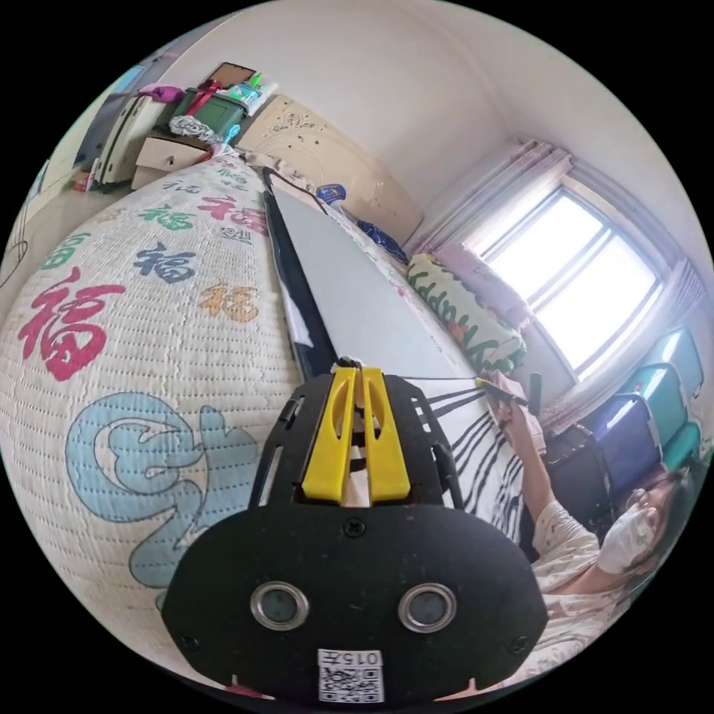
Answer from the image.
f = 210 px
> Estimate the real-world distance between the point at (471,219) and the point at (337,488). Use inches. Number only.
98.1
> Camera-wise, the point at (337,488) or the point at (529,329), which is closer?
point at (337,488)
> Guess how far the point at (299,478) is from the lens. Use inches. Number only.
2.5
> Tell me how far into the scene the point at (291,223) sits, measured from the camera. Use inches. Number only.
21.0
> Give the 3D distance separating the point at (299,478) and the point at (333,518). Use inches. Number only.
0.8
